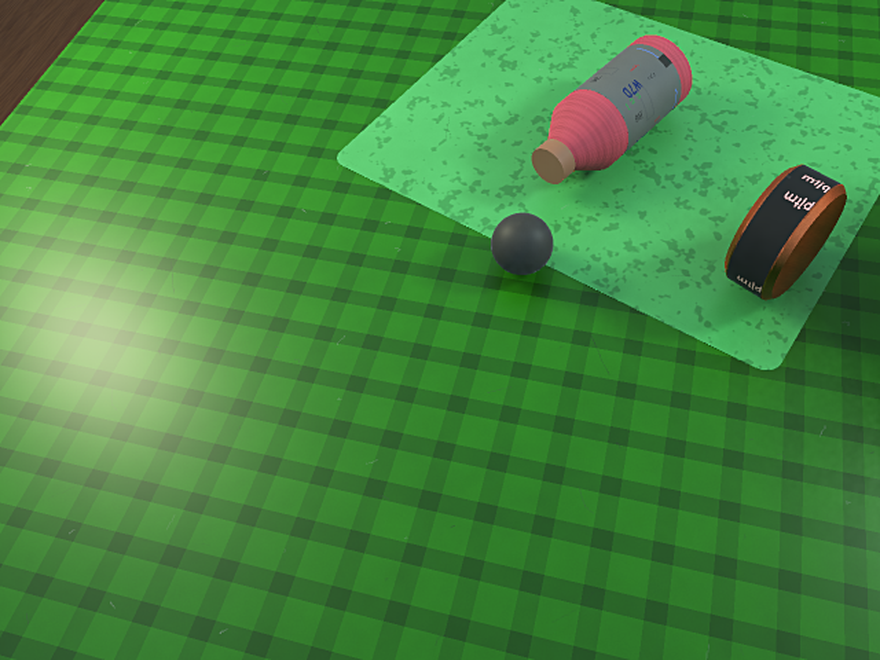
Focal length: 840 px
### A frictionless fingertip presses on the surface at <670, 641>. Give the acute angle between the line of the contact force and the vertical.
0°.

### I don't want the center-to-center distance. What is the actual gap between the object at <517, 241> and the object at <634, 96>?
4.4cm.

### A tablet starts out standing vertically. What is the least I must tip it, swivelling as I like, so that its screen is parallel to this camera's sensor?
54°.

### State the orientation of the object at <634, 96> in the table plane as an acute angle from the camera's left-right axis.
47°.

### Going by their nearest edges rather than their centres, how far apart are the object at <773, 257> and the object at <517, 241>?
11.2cm.

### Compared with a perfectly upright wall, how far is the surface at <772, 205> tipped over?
61°.

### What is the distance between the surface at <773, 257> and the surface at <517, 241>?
15.9cm.

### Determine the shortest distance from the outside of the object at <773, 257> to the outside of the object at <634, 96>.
11.6cm.

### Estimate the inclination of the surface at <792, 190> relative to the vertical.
81°.

